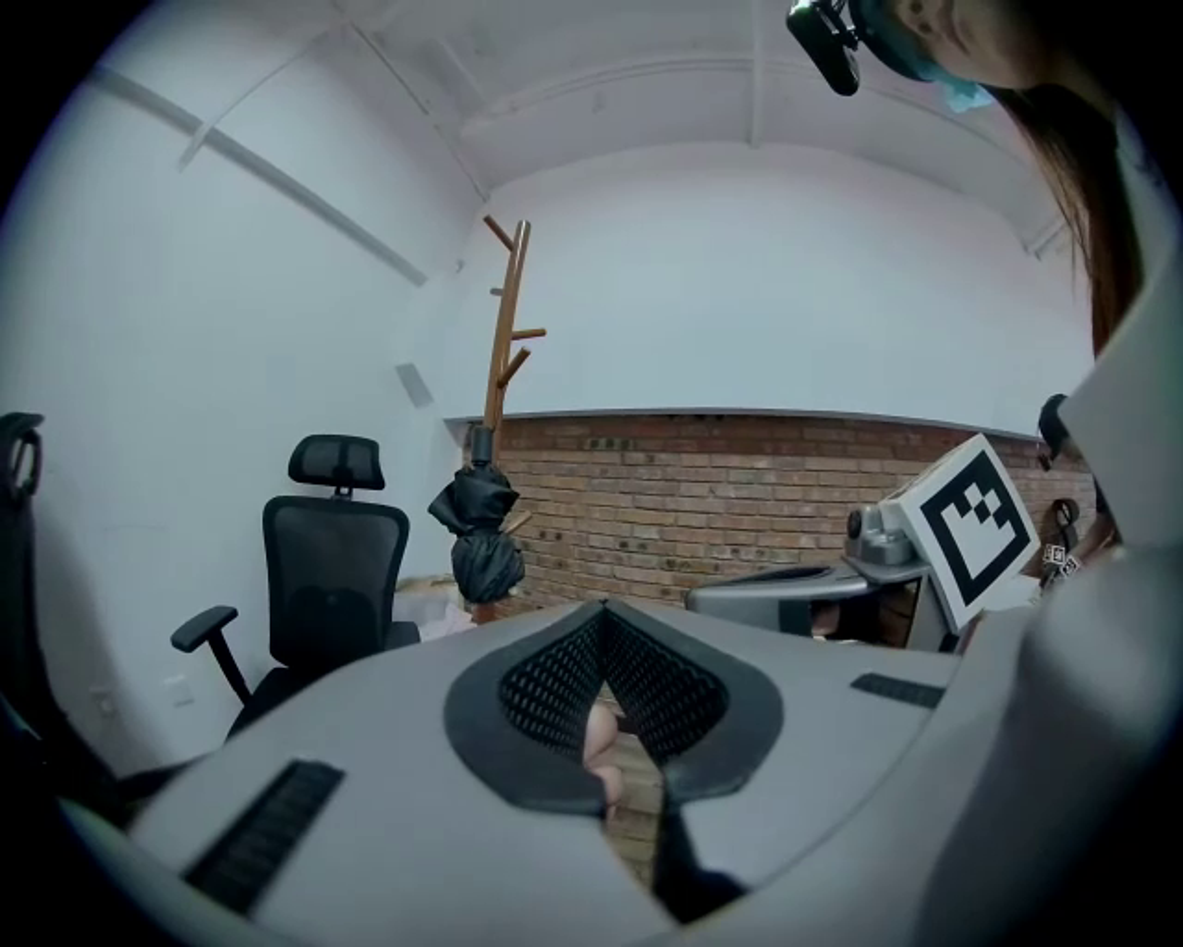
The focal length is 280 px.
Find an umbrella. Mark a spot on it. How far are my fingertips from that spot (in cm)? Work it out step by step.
Where the fingertips would meet: at (611, 597), depth ≈ 11.0 cm
Umbrella: at (474, 504), depth ≈ 38.9 cm
Ahead = object depth − fingertip depth = 38.9 − 11.0 = 27.9 cm
Right of the fingertips ≈ -18.0 cm
Down from the fingertips ≈ -0.2 cm
Total distance = √(ahead² + right² + down²) = √(27.9² + (-18.0)² + (-0.2)²) = 33.2 cm
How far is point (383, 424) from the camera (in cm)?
105.7
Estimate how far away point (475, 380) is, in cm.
122.3
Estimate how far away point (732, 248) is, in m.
0.897
